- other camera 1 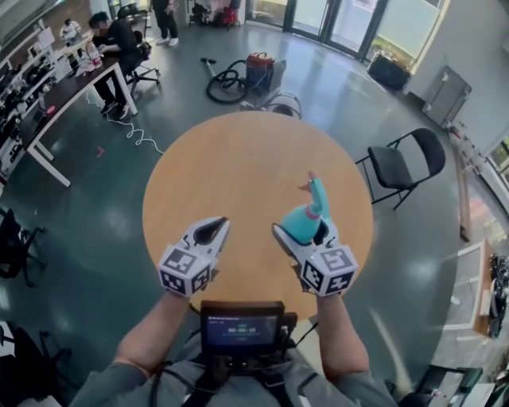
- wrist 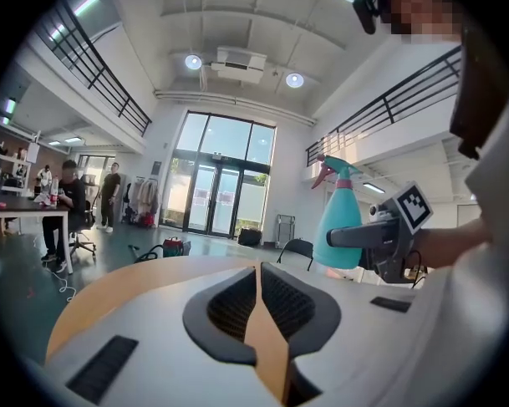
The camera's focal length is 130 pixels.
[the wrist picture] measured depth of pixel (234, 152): 3.9 m.
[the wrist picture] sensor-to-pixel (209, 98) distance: 3.3 m.
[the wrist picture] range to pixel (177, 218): 3.6 m.
